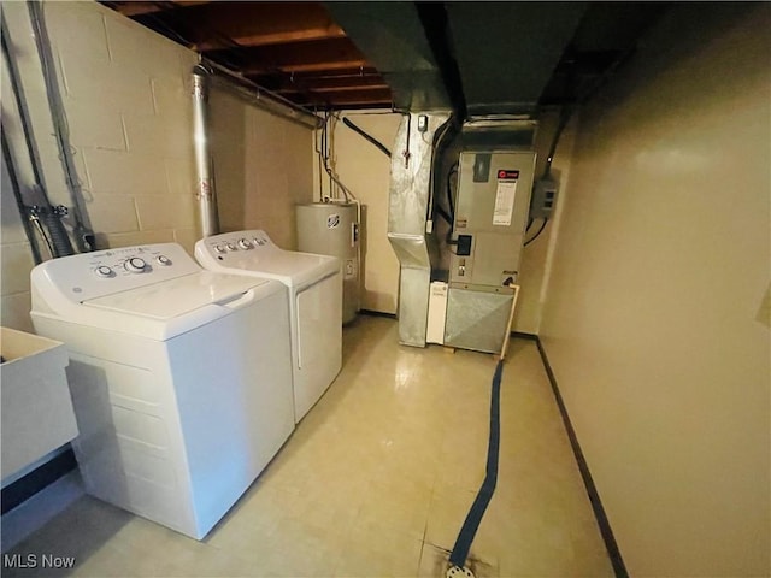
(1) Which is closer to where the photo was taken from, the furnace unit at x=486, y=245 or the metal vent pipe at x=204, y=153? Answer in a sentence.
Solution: Measured from the camera, the closer of the furnace unit at x=486, y=245 and the metal vent pipe at x=204, y=153 is the metal vent pipe.
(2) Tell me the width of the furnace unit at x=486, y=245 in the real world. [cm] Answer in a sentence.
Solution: Width-wise, the furnace unit at x=486, y=245 comes in at 45.0 cm.
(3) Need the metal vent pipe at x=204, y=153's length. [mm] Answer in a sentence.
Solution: The longest visible dimension of the metal vent pipe at x=204, y=153 is 882 mm.
